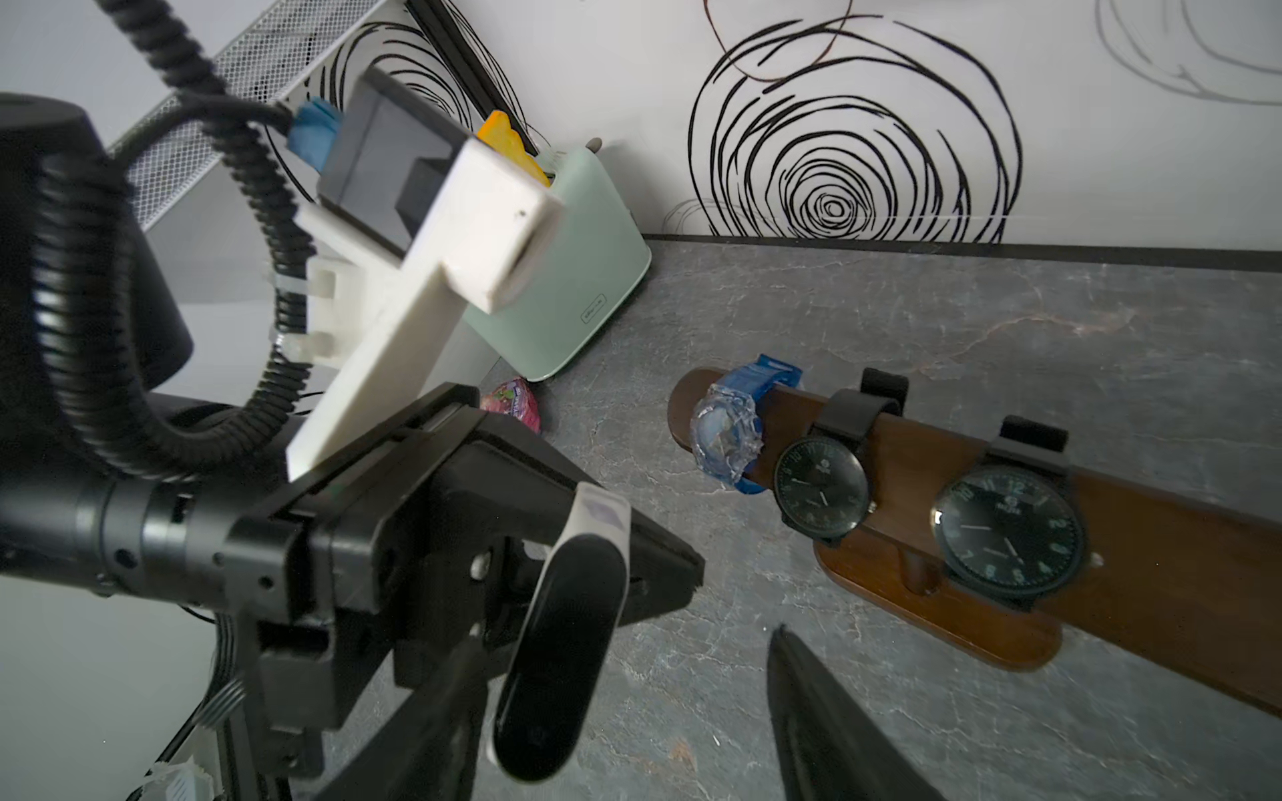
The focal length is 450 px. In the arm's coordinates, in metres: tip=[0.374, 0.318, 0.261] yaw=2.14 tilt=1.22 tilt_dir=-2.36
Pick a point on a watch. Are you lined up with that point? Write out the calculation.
Watch: pixel (561, 638)
Going straight down, the gripper lands at: (837, 752)
Error right in the image ≈ -0.011 m
Error up in the image ≈ 0.002 m
Image right, in the arm's axes = (cos(yaw), sin(yaw)) = (cos(2.14), sin(2.14)) = (-0.539, 0.842)
Image up, in the arm's axes = (-sin(yaw), cos(yaw)) = (-0.842, -0.539)
Move = error right × image right + error up × image up = -0.011 × (-0.539, 0.842) + 0.002 × (-0.842, -0.539) = (0.004, -0.010) m
Goal = tip + move = (0.374, 0.318) + (0.004, -0.010) = (0.378, 0.308) m
Length of the move = √(0.004² + (-0.010)²) = 0.011 m
Lined up (within 0.02 m)? 0.011 < 0.02, so yes
